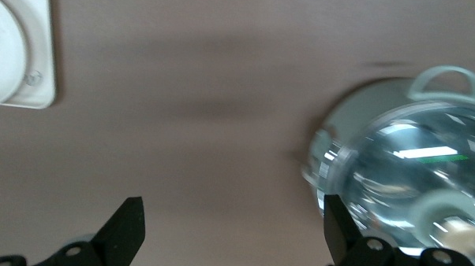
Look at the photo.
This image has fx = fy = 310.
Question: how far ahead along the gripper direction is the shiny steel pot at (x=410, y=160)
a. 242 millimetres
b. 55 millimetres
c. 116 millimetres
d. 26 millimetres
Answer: a

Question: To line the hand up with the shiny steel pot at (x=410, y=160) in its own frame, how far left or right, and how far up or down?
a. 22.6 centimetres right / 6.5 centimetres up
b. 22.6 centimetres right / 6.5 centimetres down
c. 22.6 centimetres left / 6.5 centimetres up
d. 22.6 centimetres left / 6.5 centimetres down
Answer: b

